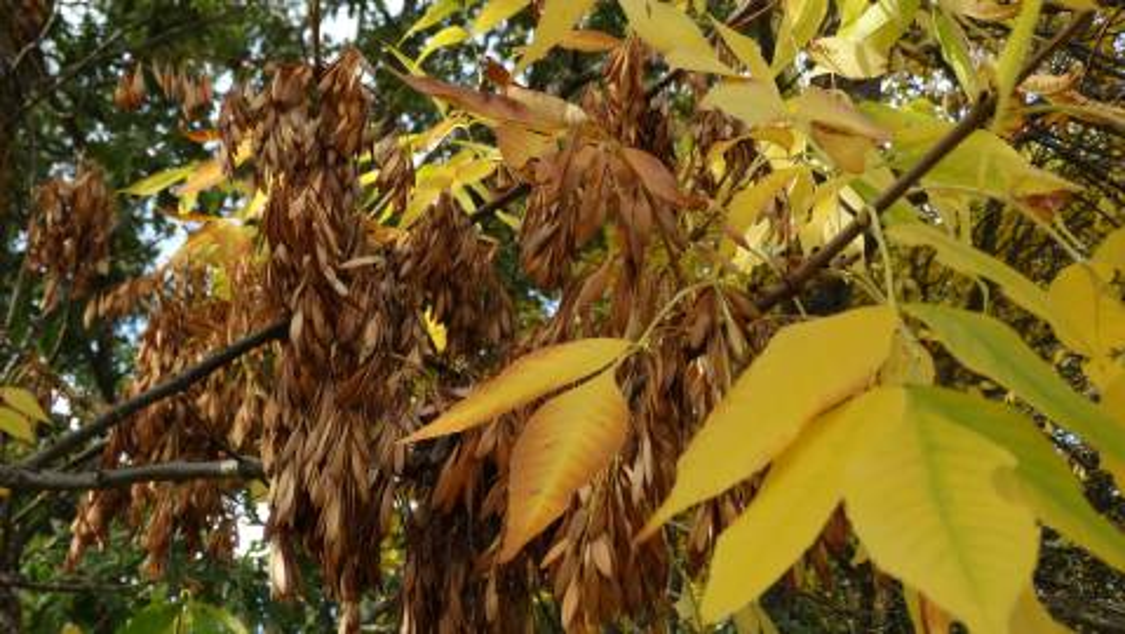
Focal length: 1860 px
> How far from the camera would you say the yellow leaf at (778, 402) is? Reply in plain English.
It's 23.0 in away.
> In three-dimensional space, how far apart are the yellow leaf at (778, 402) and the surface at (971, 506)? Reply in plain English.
That's roughly 2.8 in.
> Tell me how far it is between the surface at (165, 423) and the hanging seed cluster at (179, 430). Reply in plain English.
Around 0.4 in, point to point.
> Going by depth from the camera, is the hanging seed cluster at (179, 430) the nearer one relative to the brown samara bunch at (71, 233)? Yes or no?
yes
